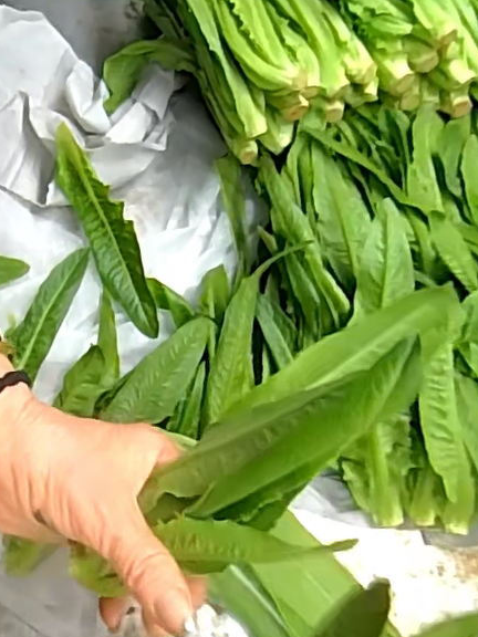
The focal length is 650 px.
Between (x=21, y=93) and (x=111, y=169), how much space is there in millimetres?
119

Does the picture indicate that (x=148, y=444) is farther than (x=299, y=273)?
No

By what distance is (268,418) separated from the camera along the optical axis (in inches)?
11.36

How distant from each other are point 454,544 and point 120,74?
43.7 centimetres

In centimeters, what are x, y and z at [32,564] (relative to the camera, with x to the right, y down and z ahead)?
(-13.2, 15.5, 40.6)

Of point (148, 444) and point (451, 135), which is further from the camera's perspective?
point (451, 135)

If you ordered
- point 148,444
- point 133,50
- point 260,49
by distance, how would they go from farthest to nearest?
point 133,50 → point 260,49 → point 148,444

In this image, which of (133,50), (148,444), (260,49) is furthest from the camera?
(133,50)

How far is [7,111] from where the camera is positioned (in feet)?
1.68

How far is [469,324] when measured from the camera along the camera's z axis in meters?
0.42

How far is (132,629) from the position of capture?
1.401 ft

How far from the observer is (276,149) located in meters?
0.50

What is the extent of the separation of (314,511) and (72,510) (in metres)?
0.24

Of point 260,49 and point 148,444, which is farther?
point 260,49

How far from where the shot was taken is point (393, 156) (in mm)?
488

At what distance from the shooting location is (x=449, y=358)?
1.368 feet

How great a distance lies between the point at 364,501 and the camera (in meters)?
0.46

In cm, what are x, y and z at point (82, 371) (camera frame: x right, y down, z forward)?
(-11.0, 3.6, 44.0)

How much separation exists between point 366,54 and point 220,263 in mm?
186

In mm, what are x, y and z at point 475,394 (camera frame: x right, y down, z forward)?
(139, 44, 431)

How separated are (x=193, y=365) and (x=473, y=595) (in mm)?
237

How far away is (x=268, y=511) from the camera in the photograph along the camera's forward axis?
0.992 feet

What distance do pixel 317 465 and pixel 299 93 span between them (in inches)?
10.71
